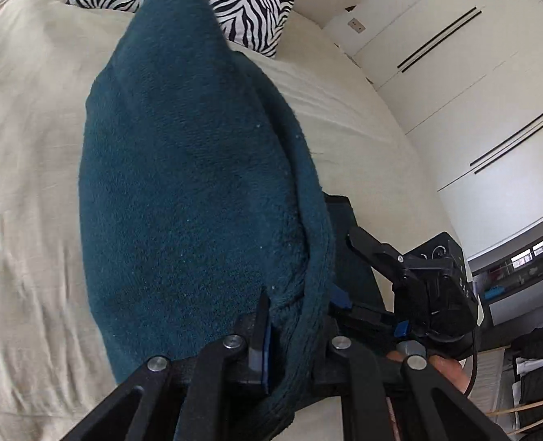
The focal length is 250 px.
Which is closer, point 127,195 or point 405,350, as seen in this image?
point 127,195

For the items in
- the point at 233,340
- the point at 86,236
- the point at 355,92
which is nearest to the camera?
the point at 233,340

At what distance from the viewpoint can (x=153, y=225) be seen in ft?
0.429

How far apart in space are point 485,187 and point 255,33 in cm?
150.4

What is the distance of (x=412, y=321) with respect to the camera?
182mm

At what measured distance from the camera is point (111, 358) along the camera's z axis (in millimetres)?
130

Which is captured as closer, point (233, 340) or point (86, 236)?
point (233, 340)

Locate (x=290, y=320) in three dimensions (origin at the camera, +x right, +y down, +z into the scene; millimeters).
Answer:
(7, 38, 88)

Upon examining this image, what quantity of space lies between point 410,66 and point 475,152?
81.9 cm

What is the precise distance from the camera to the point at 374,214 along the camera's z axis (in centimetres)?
42.4

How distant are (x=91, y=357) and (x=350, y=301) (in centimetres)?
22.4

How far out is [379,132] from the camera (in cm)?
68.7

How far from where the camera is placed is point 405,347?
165mm

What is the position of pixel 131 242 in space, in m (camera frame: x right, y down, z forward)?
(-0.084, 0.013, 0.133)

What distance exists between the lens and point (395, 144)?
73.7 centimetres

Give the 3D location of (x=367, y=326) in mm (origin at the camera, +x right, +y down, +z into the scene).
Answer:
(93, 103, 214)

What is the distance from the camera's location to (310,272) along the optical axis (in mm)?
98

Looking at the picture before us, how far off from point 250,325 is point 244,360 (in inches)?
0.70

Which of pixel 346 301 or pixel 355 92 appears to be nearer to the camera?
pixel 346 301

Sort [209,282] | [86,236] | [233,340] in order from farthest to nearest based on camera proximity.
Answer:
[86,236] > [209,282] > [233,340]

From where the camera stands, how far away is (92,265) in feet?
0.462

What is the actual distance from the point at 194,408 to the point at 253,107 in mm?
125

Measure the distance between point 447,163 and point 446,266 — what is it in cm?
160.2
